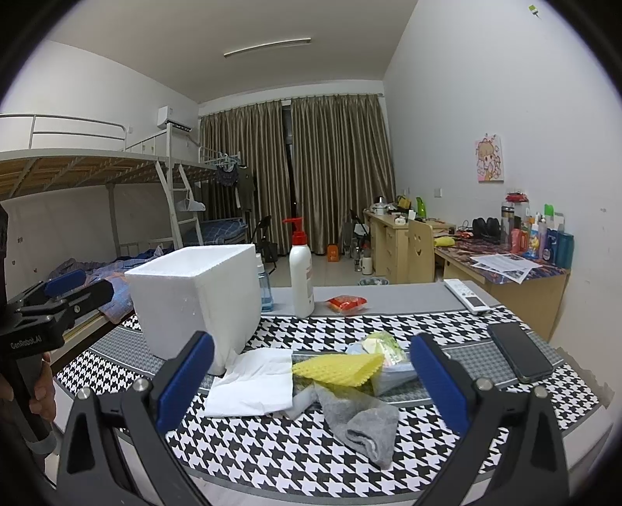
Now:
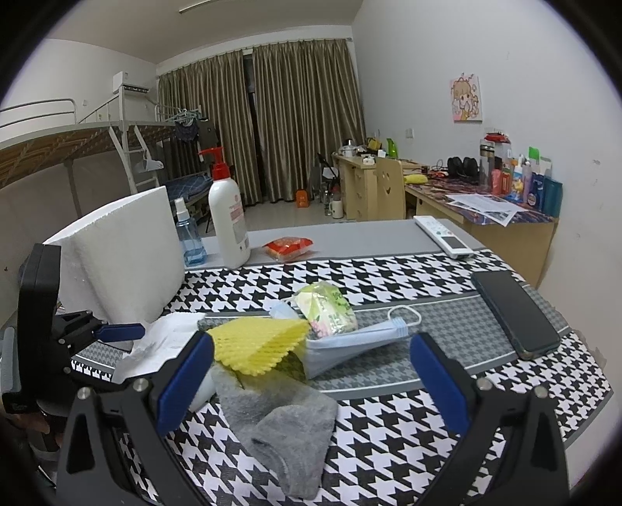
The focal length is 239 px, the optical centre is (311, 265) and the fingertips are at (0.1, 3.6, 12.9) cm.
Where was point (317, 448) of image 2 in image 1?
[390, 433]
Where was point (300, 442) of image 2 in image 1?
[380, 429]
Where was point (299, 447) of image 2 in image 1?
[380, 431]
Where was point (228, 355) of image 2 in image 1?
[334, 375]
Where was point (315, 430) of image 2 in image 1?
[388, 422]
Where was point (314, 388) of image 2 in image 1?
[381, 400]
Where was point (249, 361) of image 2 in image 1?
[353, 377]
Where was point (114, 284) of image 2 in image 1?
[218, 320]
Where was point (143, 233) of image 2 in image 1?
[240, 281]
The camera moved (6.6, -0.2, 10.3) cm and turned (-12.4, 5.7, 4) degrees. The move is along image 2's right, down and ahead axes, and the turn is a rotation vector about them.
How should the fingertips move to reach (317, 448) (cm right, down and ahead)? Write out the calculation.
Same point in image 1: (390, 433)
Lens distortion: too large to triangulate
Estimated depth ≈ 12.5 cm
Right of the camera ≈ 0.4 cm
Down from the camera ≈ 12.2 cm
Offset = (right, down, depth) - fingertips = (0.4, 12.2, 12.5) - (0.1, 3.6, 12.9) = (0.3, 8.6, -0.4) cm
If I closed now, would that point be between the fingertips? no
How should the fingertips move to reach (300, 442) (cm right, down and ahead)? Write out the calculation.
Same point in image 1: (380, 429)
Lens distortion: too large to triangulate
Estimated depth ≈ 12.6 cm
Right of the camera ≈ -0.7 cm
Down from the camera ≈ 11.7 cm
Offset = (right, down, depth) - fingertips = (-0.7, 11.7, 12.6) - (0.1, 3.6, 12.9) = (-0.8, 8.1, -0.3) cm
If I closed now, would that point be between the fingertips? no
